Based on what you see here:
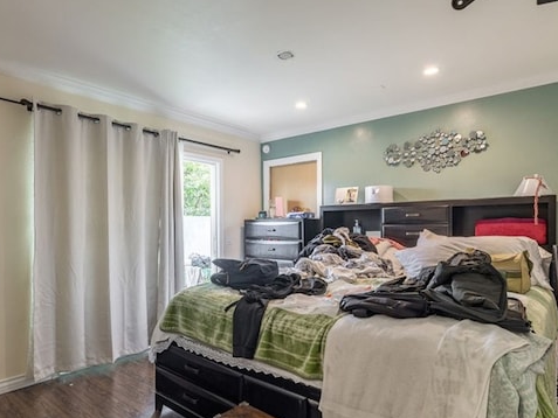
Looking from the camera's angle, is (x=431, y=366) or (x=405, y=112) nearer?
(x=431, y=366)

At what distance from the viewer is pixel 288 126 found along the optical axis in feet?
15.6

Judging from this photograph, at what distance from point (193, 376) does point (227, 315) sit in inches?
19.3

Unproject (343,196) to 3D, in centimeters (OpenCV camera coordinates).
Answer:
(77, -14, 427)

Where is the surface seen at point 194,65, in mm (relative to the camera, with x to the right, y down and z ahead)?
(-693, -1166, 2885)

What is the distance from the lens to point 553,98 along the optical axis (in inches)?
126

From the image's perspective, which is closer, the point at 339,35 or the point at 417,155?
the point at 339,35

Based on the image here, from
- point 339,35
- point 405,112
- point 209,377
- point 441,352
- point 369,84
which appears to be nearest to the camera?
point 441,352

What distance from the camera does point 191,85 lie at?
10.8 feet

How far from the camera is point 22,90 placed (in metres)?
2.87

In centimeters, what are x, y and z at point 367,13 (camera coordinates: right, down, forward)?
(55, -121, 224)

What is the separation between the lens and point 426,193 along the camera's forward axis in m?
3.85

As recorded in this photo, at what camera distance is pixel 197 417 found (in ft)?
6.73

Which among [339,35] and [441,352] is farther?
[339,35]

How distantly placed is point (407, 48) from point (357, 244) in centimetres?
177

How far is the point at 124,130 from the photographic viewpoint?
3.47 m

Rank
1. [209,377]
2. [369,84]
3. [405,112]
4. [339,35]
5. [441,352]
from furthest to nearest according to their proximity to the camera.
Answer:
[405,112], [369,84], [339,35], [209,377], [441,352]

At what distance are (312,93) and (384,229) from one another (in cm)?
160

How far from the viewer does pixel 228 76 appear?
10.2ft

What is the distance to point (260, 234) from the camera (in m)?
4.67

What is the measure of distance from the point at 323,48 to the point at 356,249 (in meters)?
1.76

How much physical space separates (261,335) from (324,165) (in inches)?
124

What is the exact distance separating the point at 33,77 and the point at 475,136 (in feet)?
13.4
